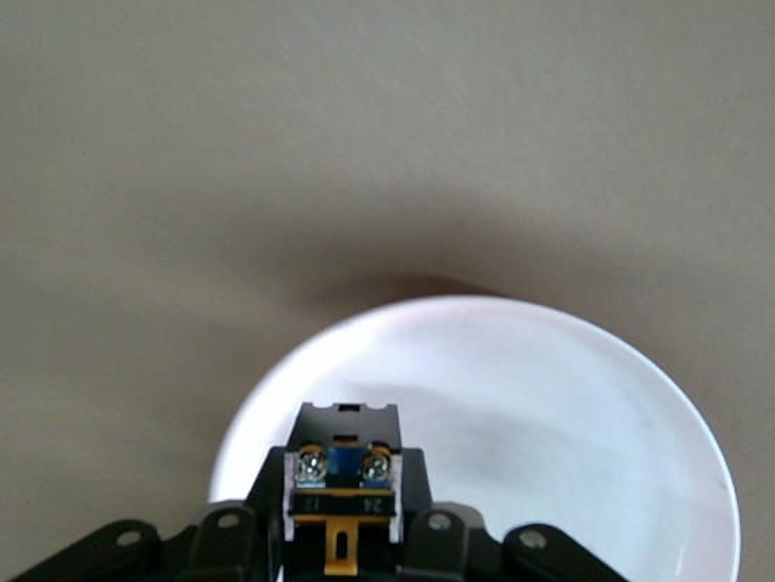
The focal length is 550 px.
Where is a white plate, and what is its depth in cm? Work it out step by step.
Pixel: (539, 416)
Edges: (267, 375), (734, 493)
Apparent size = √((734 - 267)² + (493 - 375)²) = 482 px
Physical size ≈ 17.2 cm
Depth = focal length · physical size / apparent size = 550 · 17.2 / 482 = 19.6 cm
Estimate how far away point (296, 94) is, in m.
0.190
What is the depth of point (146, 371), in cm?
21.6
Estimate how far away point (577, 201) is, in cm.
18.8
